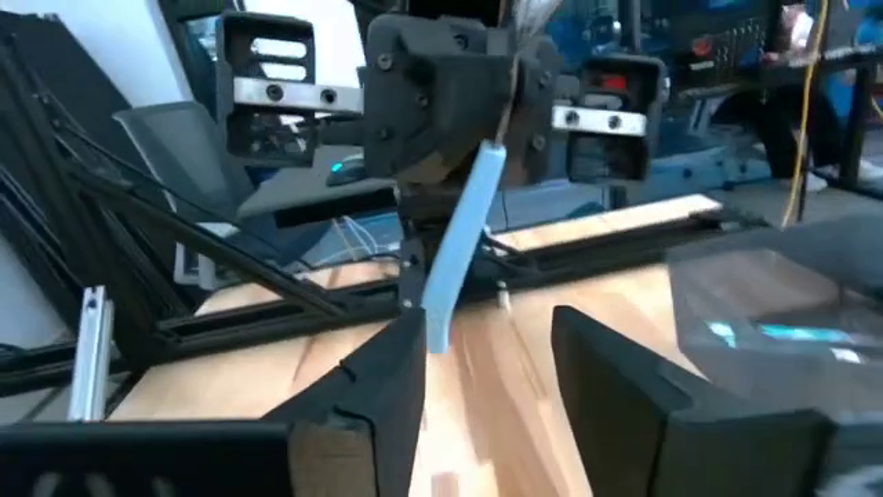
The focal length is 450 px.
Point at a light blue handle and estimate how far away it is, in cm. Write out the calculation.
Position in the image: (467, 222)
Opposite edges: (442, 241), (473, 251)
Span in pixels = √((473 − 442)² + (251 − 241)²) = 33 px
Actual span ≈ 1.1 cm
Distance from the camera = focal length × actual span / span in pixels = 450 × 1.1 / 33 = 15.0 cm
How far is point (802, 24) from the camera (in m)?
1.925
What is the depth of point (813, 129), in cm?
265.2
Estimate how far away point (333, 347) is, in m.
0.485
